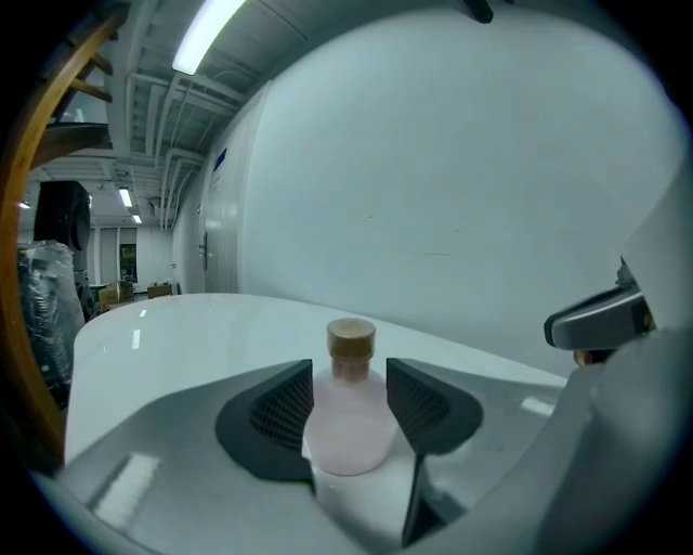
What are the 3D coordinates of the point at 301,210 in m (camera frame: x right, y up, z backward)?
(-0.152, 0.222, -0.499)

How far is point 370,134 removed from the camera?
356mm

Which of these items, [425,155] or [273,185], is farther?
[273,185]

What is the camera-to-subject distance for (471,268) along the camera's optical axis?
28.1cm

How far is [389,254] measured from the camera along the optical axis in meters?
0.369

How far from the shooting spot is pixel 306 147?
470 millimetres

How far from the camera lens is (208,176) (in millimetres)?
1116

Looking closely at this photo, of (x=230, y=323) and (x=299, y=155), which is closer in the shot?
(x=230, y=323)

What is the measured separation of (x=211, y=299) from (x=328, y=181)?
54.5 cm

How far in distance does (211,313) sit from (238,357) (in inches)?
9.53

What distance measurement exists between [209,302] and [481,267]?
0.732 m

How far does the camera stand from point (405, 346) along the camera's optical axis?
26.9 cm

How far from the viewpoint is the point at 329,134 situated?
420 millimetres

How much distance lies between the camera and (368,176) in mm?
374

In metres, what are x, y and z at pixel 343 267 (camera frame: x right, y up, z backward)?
(-0.013, 0.032, -0.434)

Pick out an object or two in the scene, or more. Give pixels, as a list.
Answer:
- small container [349, 428]

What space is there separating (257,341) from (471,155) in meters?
0.564
